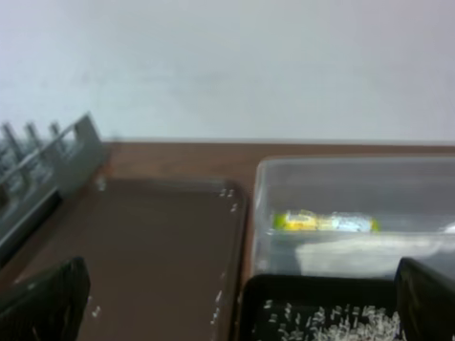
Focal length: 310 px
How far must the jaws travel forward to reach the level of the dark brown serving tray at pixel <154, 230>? 30.1 centimeters
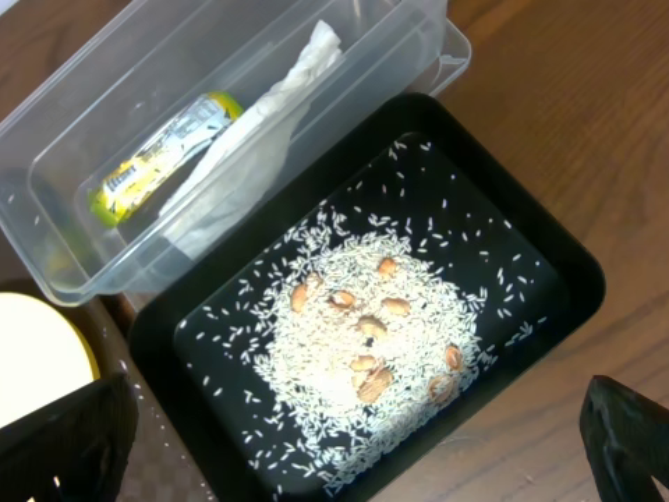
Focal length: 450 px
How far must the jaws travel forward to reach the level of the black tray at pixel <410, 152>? 26.4 centimeters
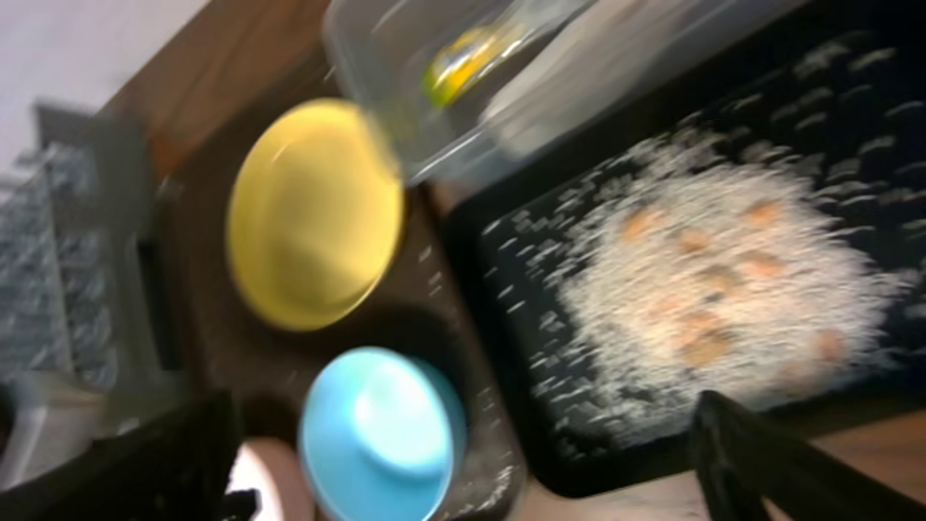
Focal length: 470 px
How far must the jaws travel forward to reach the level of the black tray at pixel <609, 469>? 13.4 centimeters
